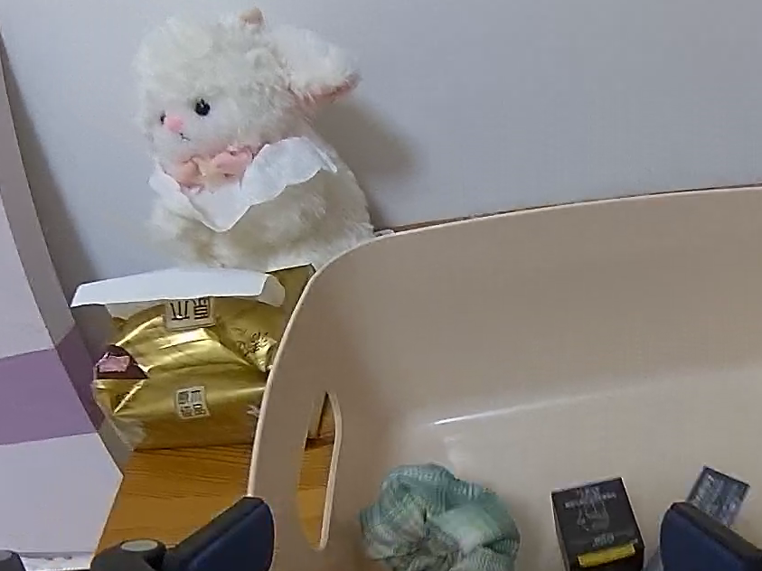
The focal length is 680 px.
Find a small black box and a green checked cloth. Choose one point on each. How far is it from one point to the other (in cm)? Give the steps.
Small black box: pixel (597, 535), depth ≈ 27.0 cm
Green checked cloth: pixel (442, 538), depth ≈ 25.4 cm
Offset in the image plane ≈ 6.4 cm
Depth offset = 27.0 − 25.4 = 1.6 cm
Distance = √(offset in the image plane² + depth offset²) = √(6.4² + 1.6²) = 6.6 cm
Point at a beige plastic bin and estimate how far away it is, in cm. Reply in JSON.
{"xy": [633, 264], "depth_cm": 32.1}
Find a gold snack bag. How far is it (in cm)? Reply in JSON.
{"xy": [189, 371], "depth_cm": 37.0}
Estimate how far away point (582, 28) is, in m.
0.47
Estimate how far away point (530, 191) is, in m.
0.56
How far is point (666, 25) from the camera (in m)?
0.47
